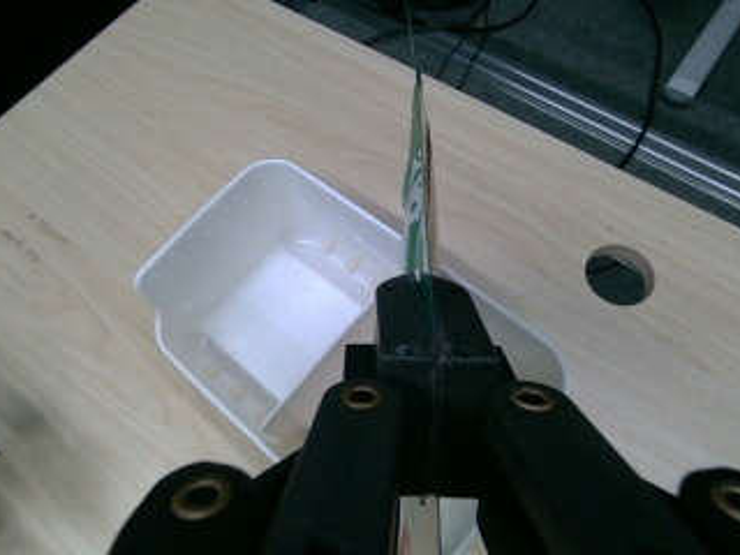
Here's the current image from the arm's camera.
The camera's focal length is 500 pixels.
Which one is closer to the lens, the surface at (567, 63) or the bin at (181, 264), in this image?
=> It looks like the bin at (181, 264) is nearer.
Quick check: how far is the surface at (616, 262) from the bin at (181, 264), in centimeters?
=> approx 32.3 centimeters
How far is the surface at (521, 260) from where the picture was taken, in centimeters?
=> Estimated at 38.3 centimeters.
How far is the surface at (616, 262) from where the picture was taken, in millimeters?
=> It's roughly 395 millimeters from the lens.
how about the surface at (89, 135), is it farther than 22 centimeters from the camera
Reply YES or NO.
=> YES
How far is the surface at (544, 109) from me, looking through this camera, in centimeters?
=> The depth is 126.1 centimeters.
